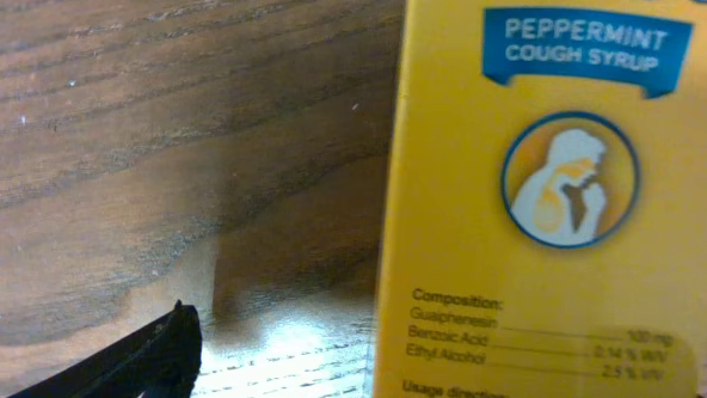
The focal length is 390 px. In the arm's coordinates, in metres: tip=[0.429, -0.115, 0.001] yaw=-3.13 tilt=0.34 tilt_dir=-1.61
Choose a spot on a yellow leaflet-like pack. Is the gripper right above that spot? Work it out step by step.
Yellow leaflet-like pack: pixel (577, 91)
Spot straight below the gripper: (366, 323)
Offset right in the image ~ 0.024 m
Offset up in the image ~ 0.052 m
Image right, in the arm's axes = (cos(yaw), sin(yaw)) = (cos(-3.13), sin(-3.13)) = (-1.000, -0.012)
Image up, in the arm's axes = (-sin(yaw), cos(yaw)) = (0.012, -1.000)
Move = offset right * image right + offset up * image up = 0.024 * (-1.000, -0.012) + 0.052 * (0.012, -1.000) = (-0.023, -0.052) m
New position = tip + move = (0.429, -0.115) + (-0.023, -0.052) = (0.406, -0.167) m
Length of the move = sqrt((-0.023)**2 + (-0.052)**2) = 0.057 m
Lined up (within 0.02 m)? 0.057 >= 0.02, so no
